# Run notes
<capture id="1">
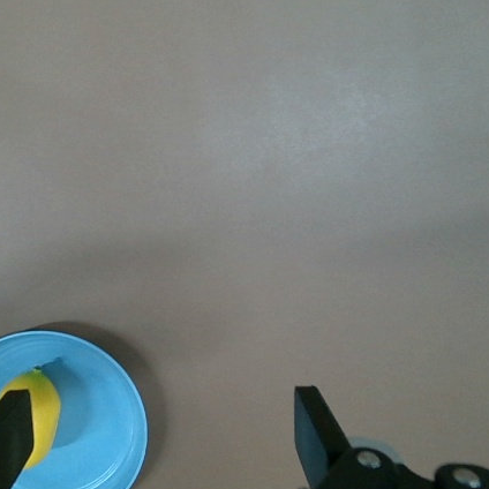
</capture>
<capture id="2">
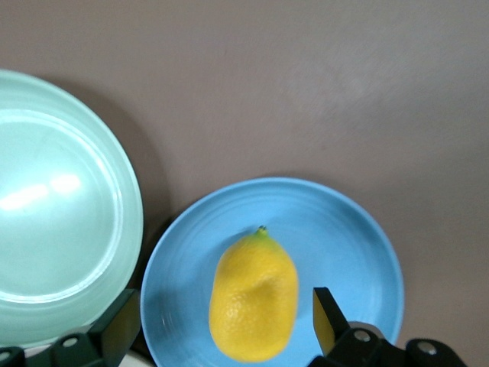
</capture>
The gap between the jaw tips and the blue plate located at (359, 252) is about 11.6cm.
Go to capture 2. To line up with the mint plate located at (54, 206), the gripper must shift left.
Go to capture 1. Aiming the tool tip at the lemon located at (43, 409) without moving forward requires 12.3cm to the left and 12.6cm down.
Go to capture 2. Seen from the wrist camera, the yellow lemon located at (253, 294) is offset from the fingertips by 1.6cm to the right.
